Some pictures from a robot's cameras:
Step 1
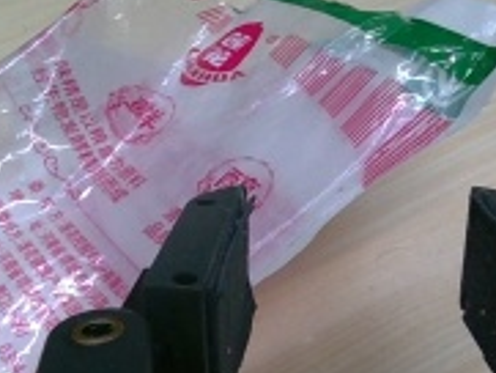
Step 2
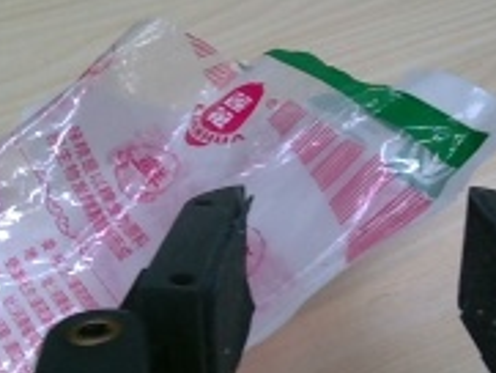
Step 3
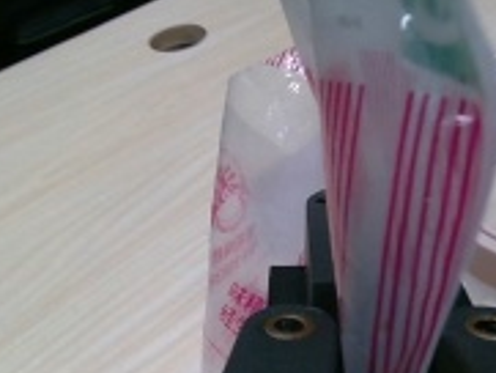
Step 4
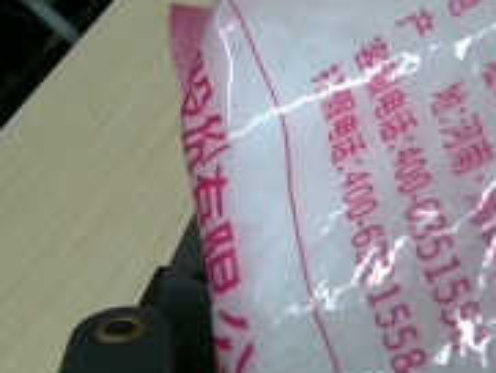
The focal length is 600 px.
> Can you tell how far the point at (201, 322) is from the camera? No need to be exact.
About 9 cm.
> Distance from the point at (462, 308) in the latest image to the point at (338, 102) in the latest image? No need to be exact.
About 3 cm.
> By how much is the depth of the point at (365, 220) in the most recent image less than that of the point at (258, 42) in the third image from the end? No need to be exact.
23 cm.
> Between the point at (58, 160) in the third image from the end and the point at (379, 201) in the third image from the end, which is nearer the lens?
The point at (379, 201) in the third image from the end.
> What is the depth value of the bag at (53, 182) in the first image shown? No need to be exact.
About 16 cm.
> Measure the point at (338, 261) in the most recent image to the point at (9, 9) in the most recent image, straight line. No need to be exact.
About 188 cm.
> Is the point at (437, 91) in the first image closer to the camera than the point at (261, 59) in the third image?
Yes.
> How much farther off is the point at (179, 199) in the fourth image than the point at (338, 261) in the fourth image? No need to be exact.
About 24 cm.
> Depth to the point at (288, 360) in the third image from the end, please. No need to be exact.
About 19 cm.
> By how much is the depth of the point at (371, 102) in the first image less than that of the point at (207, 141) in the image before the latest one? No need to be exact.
26 cm.
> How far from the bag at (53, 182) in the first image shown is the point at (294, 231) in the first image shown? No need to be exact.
About 7 cm.
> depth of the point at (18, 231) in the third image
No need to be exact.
About 37 cm.
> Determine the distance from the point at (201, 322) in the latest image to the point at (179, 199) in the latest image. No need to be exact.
About 23 cm.
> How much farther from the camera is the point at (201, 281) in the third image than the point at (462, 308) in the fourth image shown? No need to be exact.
25 cm.
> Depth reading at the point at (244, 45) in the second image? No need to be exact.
About 30 cm.
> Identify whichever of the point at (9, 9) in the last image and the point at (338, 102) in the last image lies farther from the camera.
The point at (9, 9) in the last image.
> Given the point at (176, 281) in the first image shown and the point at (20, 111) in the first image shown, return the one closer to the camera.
The point at (176, 281) in the first image shown.
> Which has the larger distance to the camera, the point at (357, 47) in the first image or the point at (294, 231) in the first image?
The point at (357, 47) in the first image.
